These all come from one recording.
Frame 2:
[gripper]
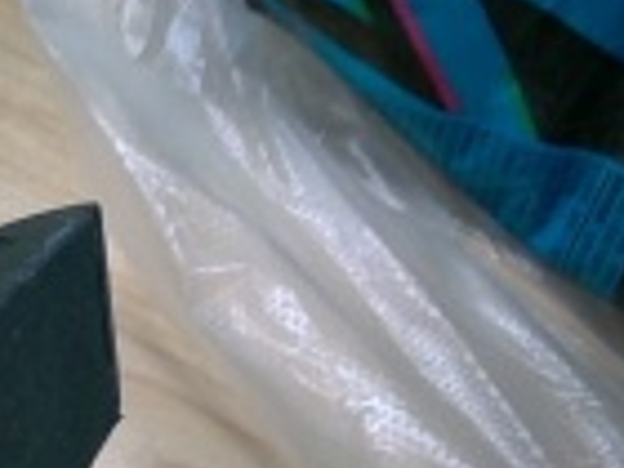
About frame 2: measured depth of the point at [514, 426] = 7.1 inches
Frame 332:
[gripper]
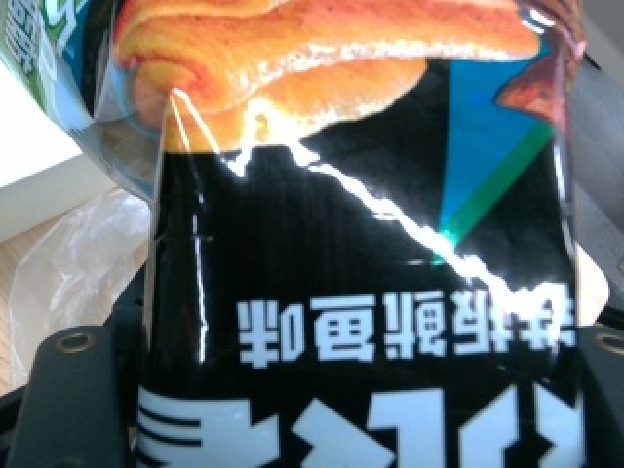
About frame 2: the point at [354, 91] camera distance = 7.7 inches
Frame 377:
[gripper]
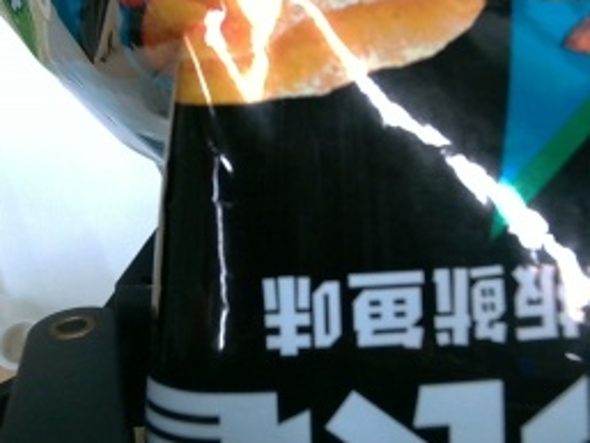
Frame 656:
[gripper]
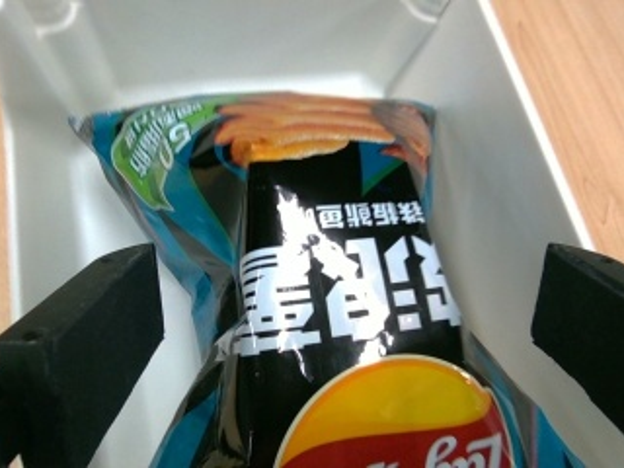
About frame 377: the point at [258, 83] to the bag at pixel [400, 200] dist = 0.9 inches
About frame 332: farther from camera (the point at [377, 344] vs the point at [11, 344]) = The point at [11, 344]
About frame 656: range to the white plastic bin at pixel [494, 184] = 7.4 inches
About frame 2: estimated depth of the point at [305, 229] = 7.4 inches
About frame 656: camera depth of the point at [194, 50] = 7.7 inches
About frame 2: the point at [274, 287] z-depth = 7.0 inches
